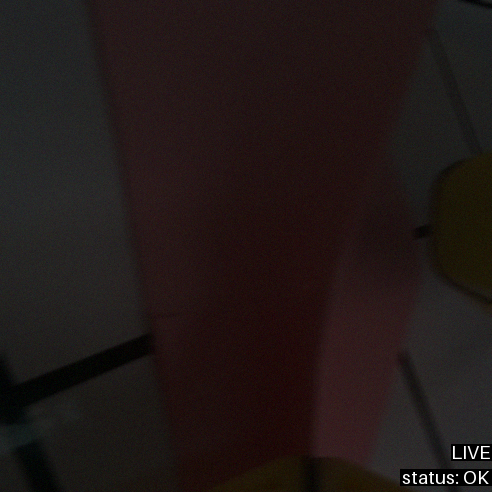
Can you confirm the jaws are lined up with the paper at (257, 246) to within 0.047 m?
yes
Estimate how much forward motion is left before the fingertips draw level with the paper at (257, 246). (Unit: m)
0.047
